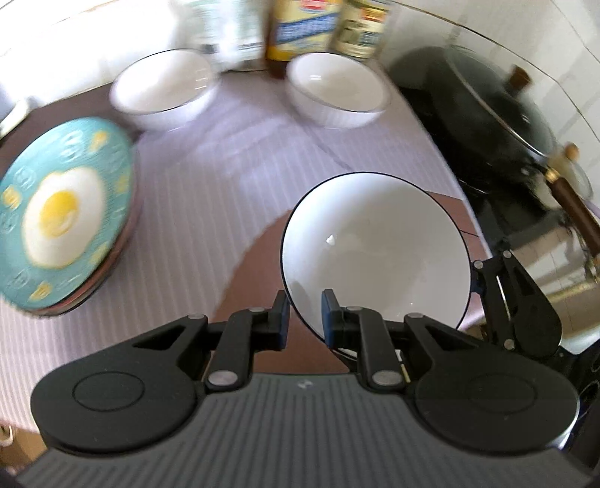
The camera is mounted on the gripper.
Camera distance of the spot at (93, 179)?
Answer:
215 millimetres.
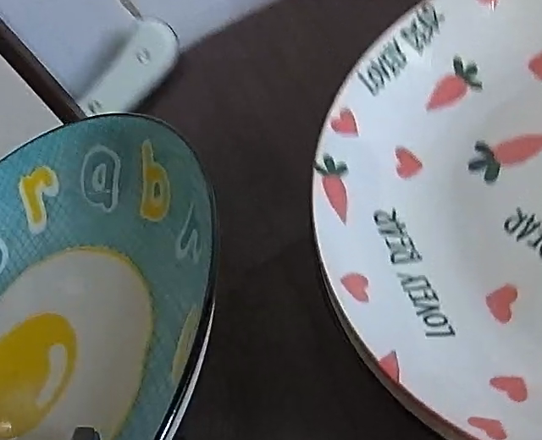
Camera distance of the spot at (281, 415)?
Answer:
221 millimetres.
